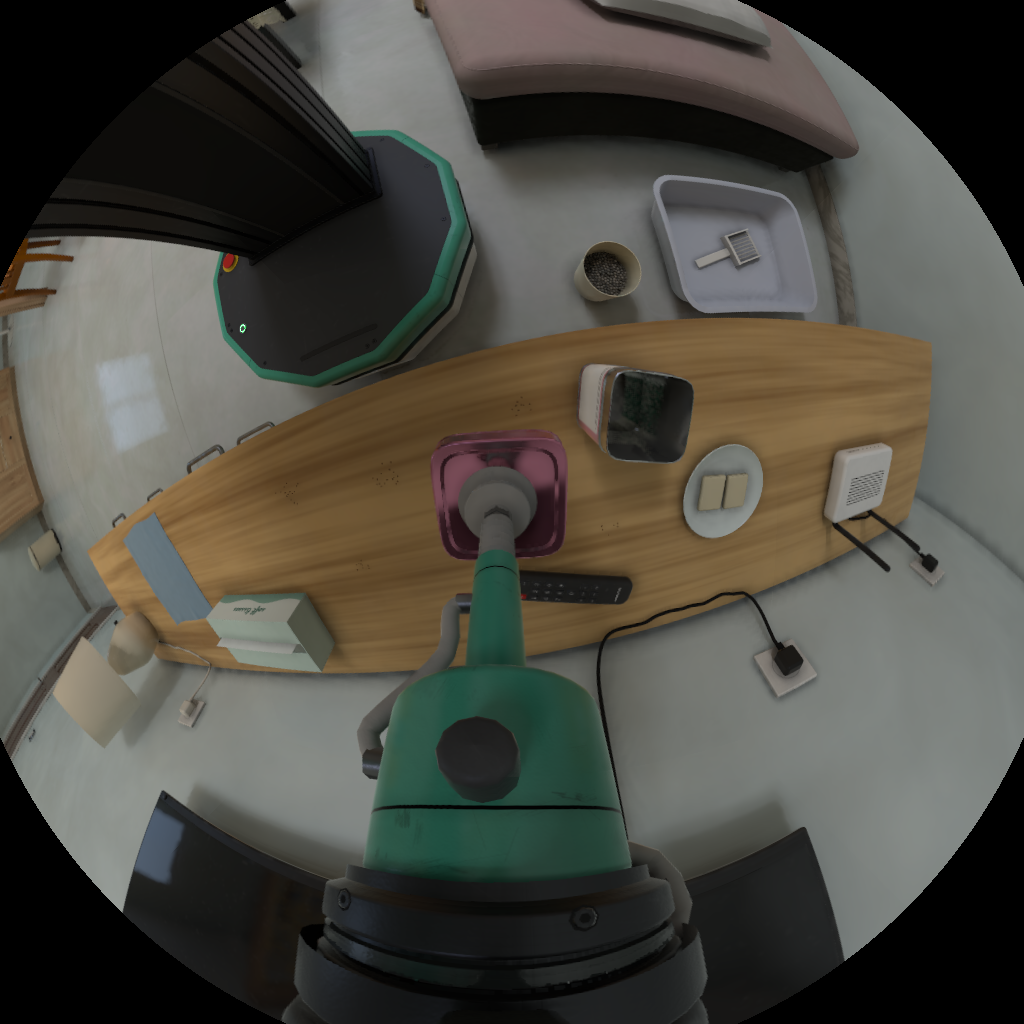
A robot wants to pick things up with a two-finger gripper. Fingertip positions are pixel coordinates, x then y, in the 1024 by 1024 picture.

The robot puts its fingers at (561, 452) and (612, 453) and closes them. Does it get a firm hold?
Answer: No

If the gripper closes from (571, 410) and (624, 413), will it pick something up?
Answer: Yes

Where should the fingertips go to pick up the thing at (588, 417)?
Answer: [[575, 386], [620, 421]]

